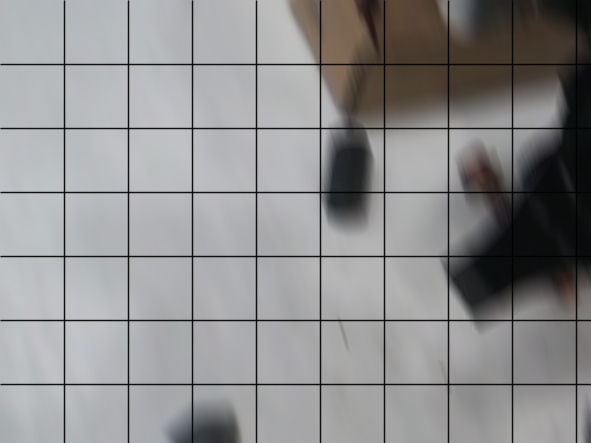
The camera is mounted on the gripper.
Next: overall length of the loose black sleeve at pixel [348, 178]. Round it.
4 cm
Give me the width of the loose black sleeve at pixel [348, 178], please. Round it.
2 cm
